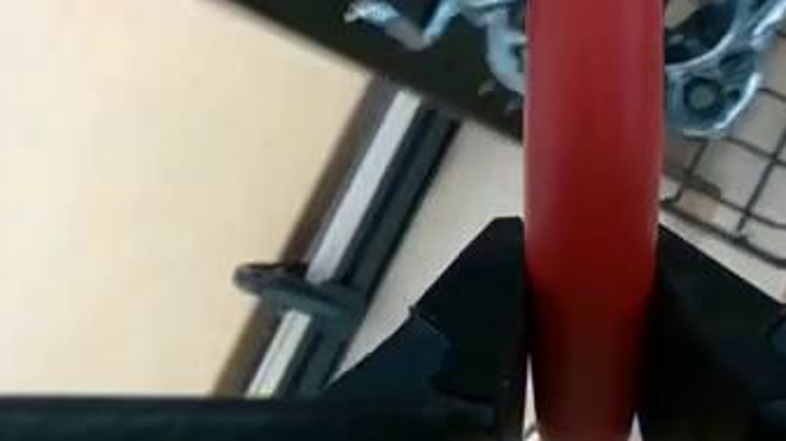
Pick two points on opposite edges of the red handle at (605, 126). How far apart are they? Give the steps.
True size ≈ 1.6 cm
Edge pixels: (523, 126), (665, 126)
Size in the image = 665 - 523 = 142 px
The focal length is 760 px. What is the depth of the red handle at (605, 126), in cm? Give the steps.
Depth = focal length × true size / size in the image = 760 × 1.6 / 142 = 8.6 cm
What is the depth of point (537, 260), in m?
0.08
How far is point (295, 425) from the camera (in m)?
0.04
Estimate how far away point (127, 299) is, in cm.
47.6
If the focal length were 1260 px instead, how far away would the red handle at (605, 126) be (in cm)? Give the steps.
Depth = focal length × true size / size in the image = 1260 × 1.6 / 142 = 14.2 cm
